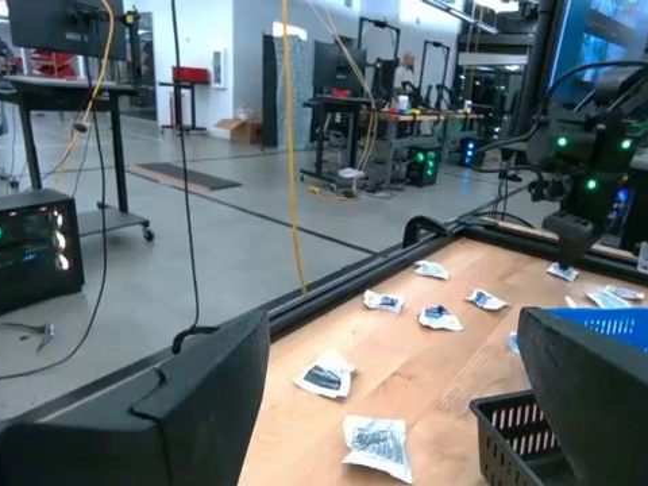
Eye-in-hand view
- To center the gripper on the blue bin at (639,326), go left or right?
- Right
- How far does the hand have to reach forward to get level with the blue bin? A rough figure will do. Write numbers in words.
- Two hundred eighty-four millimetres
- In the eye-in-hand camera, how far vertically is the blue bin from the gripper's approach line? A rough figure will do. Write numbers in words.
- Down one hundred sixty-six millimetres
